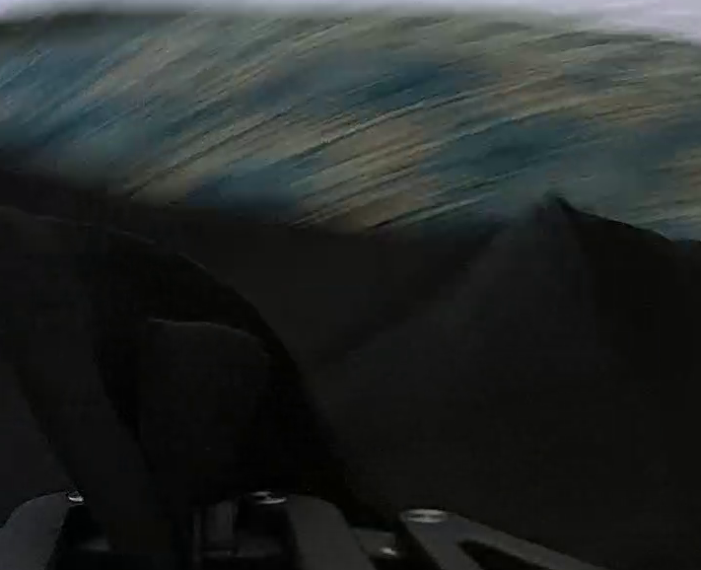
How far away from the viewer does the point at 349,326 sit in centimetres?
23.2

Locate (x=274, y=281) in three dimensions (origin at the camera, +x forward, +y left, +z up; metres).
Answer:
(0.247, 0.025, 0.001)

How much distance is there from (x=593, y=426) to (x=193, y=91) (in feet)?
0.91

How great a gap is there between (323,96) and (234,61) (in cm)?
7.8

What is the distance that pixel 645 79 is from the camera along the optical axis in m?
0.40

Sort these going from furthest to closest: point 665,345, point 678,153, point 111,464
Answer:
point 678,153 > point 665,345 > point 111,464

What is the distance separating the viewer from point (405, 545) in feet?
0.29

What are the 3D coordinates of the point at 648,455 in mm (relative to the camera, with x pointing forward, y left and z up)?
(190, -84, -46)

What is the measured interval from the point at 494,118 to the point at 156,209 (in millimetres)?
174

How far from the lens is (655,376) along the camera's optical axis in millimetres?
211

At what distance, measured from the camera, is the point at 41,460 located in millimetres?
188

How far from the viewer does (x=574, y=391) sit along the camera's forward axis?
205mm

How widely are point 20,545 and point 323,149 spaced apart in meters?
0.27

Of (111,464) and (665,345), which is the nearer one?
(111,464)

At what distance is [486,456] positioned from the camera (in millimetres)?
189

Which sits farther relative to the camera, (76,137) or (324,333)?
(76,137)

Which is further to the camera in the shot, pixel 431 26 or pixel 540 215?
pixel 431 26

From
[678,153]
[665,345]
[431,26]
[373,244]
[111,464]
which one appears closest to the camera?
[111,464]

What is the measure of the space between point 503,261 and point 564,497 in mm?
93

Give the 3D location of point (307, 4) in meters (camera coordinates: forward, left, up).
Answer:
(0.504, 0.025, 0.201)

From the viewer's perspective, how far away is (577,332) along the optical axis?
0.22m

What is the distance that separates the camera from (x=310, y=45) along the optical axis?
435mm

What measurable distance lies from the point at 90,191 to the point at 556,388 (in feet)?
0.63
